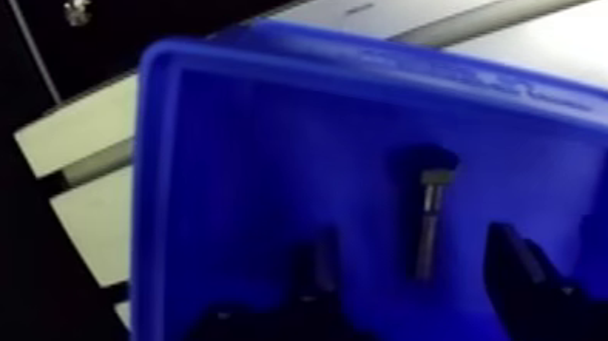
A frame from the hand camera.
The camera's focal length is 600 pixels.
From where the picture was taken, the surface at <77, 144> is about 20.3 centimeters away.
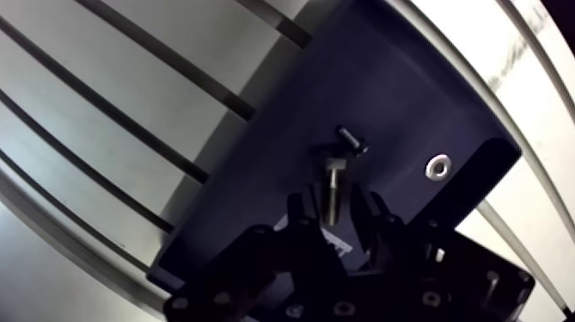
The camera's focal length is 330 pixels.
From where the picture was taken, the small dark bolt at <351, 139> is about 17.0 centimeters away.
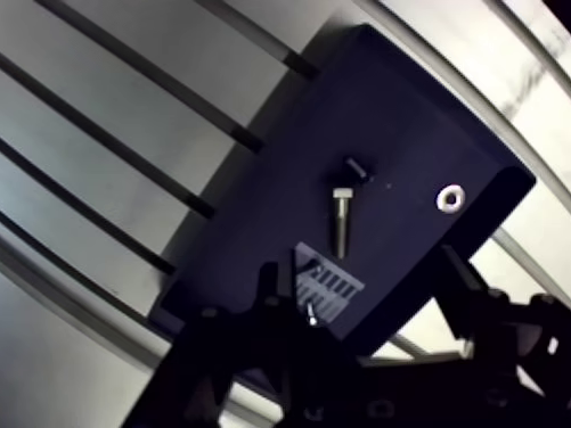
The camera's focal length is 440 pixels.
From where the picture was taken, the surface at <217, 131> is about 23.8 centimeters away.
